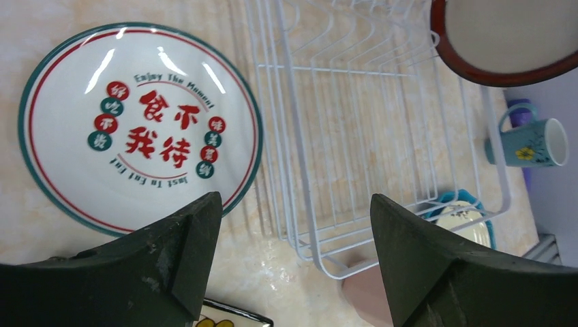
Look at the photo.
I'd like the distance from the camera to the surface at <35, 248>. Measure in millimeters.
Seen from the camera, the surface at <35, 248> lies at a depth of 232 mm.
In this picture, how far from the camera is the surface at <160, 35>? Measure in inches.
In camera coordinates, the surface at <160, 35> has a depth of 11.2 in.
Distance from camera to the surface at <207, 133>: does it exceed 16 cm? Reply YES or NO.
YES
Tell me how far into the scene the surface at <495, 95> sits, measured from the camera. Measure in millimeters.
The distance between the lens and the surface at <495, 95> is 621 mm.
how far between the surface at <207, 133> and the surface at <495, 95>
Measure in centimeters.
Measured in 3D, the distance from the surface at <207, 133> to the surface at <495, 95> is 61.7 cm.
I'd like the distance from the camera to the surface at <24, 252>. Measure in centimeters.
The distance from the camera to the surface at <24, 252> is 22.9 cm.
